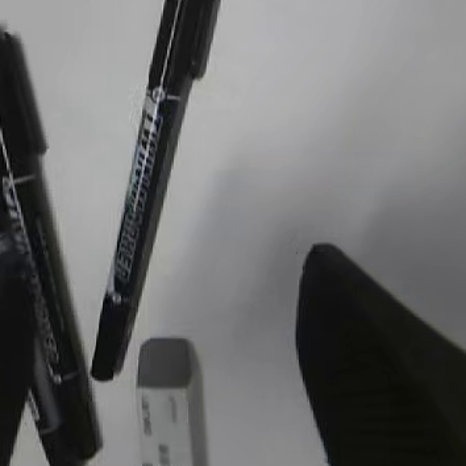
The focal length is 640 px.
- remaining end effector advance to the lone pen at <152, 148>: 7.0 cm
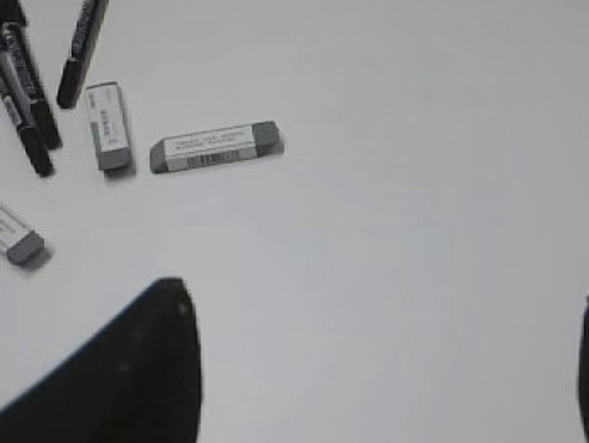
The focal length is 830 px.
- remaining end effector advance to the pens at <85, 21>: 35.5 cm
